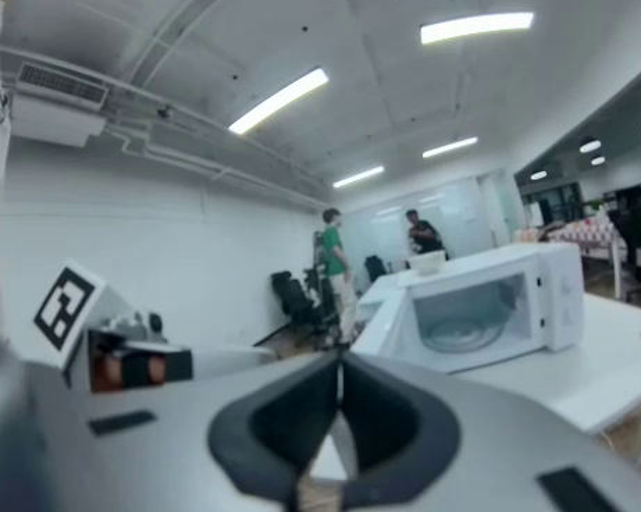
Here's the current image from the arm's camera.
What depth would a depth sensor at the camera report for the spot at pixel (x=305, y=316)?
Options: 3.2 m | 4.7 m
3.2 m

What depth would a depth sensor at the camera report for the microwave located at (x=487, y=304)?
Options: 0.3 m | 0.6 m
0.6 m

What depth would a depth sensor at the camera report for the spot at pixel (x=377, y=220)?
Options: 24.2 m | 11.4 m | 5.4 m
5.4 m

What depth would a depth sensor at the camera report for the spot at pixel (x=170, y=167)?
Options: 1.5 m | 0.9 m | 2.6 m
2.6 m

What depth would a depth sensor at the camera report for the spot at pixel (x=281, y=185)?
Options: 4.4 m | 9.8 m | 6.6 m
4.4 m

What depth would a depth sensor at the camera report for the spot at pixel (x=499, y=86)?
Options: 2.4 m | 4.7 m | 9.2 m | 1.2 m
2.4 m

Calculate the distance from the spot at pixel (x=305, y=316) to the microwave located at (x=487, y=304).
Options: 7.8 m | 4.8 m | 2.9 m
2.9 m

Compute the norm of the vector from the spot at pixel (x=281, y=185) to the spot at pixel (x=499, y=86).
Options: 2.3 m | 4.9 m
4.9 m

